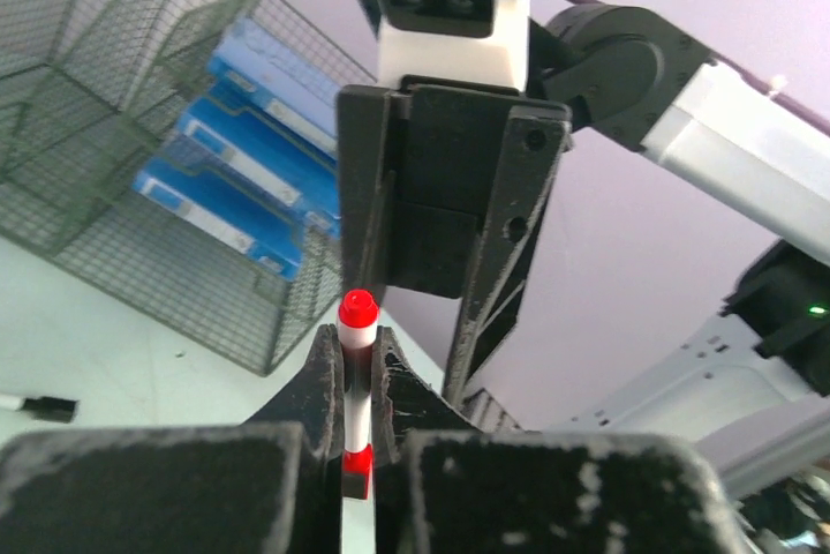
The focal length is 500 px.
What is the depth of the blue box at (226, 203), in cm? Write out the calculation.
True size ≈ 15.3 cm
Endpoints: (152, 158), (300, 249)
Size in the image = √((300 - 152)² + (249 - 158)²) = 174 px
Distance = focal length × true size / size in the image = 500 × 15.3 / 174 = 44.0 cm
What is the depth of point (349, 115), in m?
0.19
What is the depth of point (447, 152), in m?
0.20
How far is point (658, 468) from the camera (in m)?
0.03
